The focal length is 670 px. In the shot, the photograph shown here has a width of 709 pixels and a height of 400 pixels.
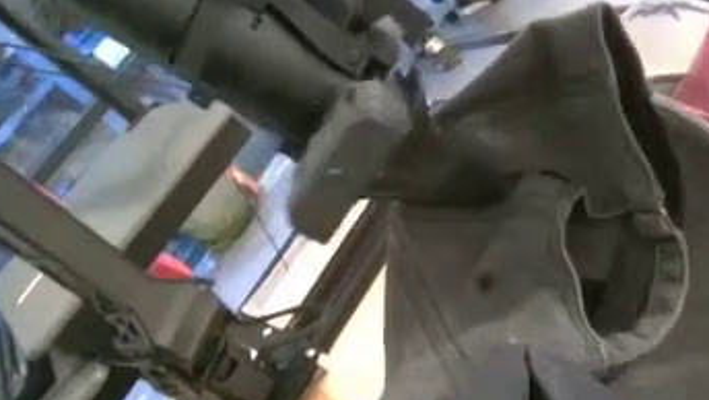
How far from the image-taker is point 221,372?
2.079 ft

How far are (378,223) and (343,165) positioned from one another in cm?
50.9

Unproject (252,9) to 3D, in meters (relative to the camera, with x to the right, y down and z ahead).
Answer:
(-0.039, -0.075, 0.280)

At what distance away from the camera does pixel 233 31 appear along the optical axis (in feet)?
0.913

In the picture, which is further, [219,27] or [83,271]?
[83,271]

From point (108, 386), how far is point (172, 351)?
428 mm

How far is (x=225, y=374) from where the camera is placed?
636mm

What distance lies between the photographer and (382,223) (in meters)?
0.738

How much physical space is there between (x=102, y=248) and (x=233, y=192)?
2798 mm

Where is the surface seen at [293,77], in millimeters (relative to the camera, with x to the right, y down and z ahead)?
(-23, -49, 281)

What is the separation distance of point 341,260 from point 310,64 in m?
0.484

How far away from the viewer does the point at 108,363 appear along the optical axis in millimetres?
960

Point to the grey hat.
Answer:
(541,236)

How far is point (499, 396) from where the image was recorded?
8.0 cm

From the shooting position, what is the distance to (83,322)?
0.957 metres

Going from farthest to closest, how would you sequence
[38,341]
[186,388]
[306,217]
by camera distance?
[38,341] > [186,388] > [306,217]

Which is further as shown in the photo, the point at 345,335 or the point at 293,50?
the point at 345,335

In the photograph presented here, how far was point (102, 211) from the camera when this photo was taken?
1.108m
